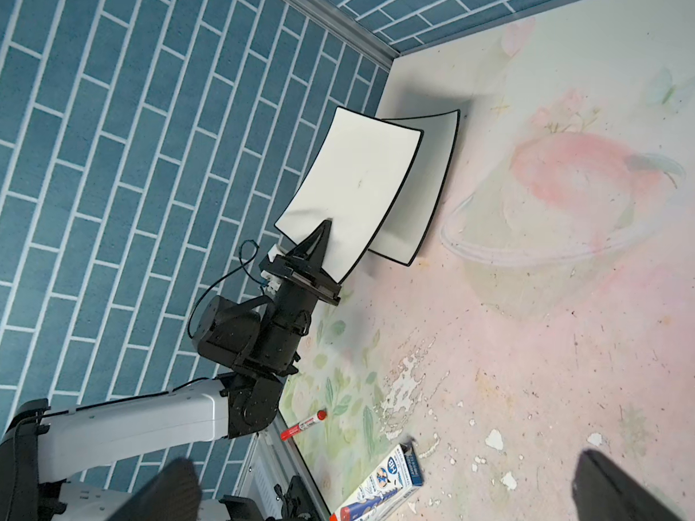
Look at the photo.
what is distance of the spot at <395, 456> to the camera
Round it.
0.48 m
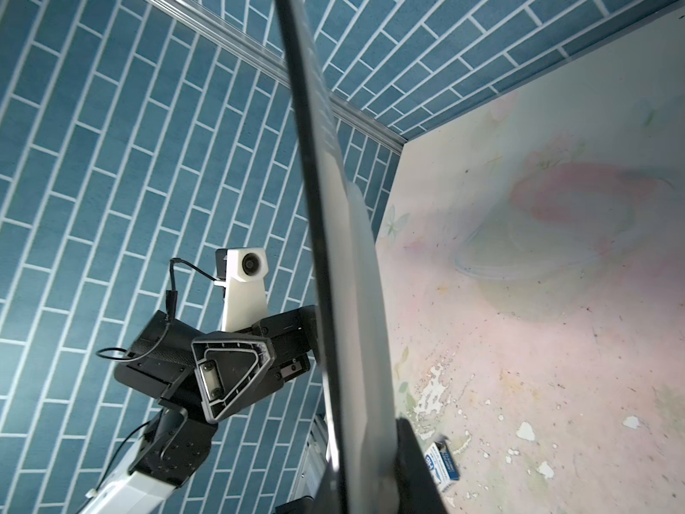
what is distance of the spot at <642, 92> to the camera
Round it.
0.29 m
